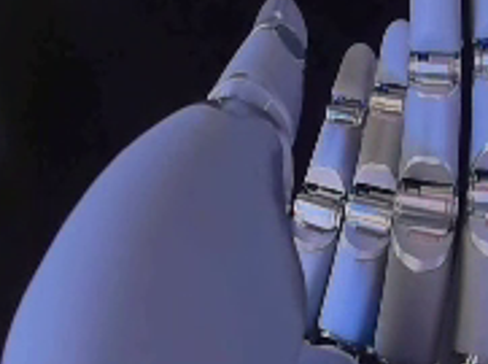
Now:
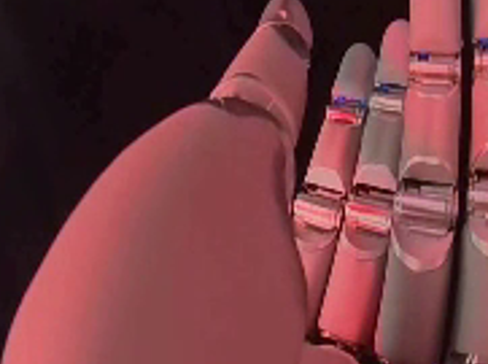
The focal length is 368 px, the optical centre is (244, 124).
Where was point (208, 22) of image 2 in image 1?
[182, 83]
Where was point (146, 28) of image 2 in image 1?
[120, 83]
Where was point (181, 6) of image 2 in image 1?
[156, 64]
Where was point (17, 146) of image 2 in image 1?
out of view
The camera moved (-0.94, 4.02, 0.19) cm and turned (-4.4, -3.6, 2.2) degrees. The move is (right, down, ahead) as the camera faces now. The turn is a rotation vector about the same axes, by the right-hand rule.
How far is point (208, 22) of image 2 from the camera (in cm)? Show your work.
In image 1: (182, 83)
Lens distortion: too large to triangulate
Estimated depth ≈ 64.4 cm
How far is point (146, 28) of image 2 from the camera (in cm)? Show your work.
In image 1: (120, 83)
Lens distortion: too large to triangulate
Estimated depth ≈ 66.8 cm
